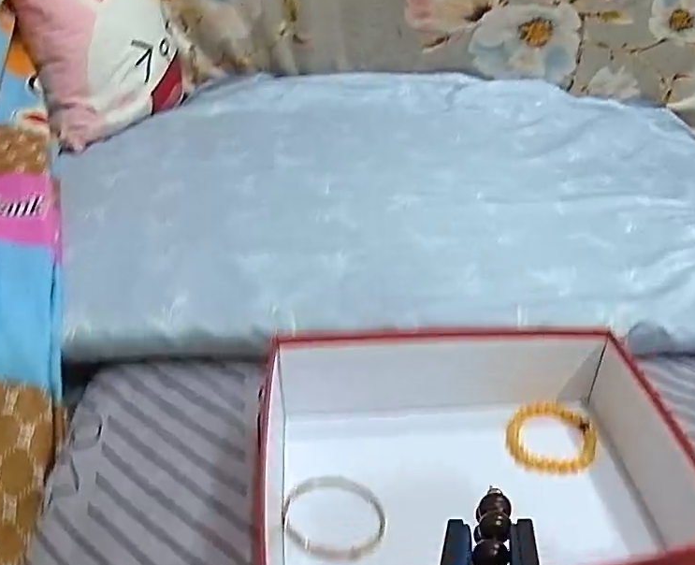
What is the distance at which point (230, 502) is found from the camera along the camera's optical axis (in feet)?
1.05

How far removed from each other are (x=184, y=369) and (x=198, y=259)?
10.9cm

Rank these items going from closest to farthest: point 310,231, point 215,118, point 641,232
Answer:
point 310,231, point 641,232, point 215,118

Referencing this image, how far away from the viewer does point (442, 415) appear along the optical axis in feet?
1.26

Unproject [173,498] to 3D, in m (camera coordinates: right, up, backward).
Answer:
(-0.111, -0.123, -0.322)

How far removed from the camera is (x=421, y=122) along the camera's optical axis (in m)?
0.93

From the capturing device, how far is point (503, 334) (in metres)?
0.37

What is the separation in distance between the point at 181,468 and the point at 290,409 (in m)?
0.09

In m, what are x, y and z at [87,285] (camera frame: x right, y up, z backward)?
(-0.226, 0.006, -0.464)

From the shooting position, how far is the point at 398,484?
0.33m

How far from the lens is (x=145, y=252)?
0.51 m

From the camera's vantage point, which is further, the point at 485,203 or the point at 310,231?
the point at 485,203

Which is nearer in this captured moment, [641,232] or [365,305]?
[365,305]

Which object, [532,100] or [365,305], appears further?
[532,100]

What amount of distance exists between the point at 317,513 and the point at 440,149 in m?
0.60

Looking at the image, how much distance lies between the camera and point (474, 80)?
110.2 centimetres

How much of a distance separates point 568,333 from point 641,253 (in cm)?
25.1

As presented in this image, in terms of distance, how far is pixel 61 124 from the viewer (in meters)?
0.78

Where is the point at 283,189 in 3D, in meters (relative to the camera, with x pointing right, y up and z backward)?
(-0.073, 0.104, -0.636)

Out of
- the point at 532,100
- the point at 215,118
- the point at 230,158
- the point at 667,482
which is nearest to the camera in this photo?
the point at 667,482

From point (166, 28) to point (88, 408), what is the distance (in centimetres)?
79.3

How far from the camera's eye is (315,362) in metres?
0.37

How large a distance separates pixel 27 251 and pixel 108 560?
0.972 ft
